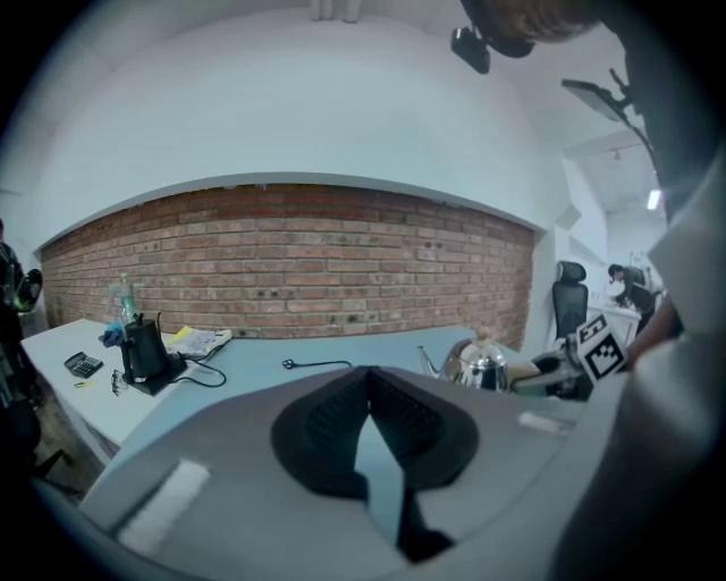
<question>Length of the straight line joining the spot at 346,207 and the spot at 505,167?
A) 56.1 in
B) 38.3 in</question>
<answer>B</answer>
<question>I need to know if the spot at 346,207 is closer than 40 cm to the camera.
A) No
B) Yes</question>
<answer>A</answer>
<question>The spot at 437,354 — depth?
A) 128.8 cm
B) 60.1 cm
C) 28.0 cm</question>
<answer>B</answer>
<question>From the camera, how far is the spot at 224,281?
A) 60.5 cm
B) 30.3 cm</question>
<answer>A</answer>
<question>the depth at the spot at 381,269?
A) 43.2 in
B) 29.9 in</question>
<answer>B</answer>
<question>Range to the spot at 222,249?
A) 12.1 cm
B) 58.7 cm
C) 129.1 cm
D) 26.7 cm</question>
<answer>B</answer>
